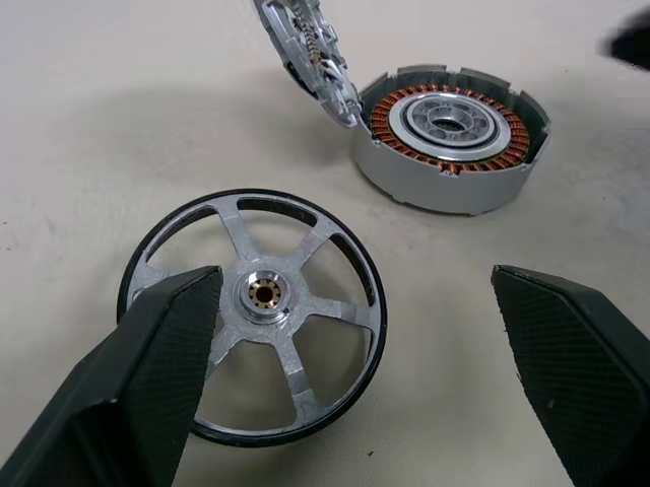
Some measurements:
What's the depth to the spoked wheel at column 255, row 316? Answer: Close to 4.5 in.
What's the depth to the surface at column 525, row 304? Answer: Close to 3.4 in.
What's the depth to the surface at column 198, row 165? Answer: Close to 7.4 in.
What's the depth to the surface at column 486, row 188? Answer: Close to 6.5 in.
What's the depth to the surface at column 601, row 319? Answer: Close to 2.7 in.
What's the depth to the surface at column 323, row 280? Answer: Close to 5.9 in.
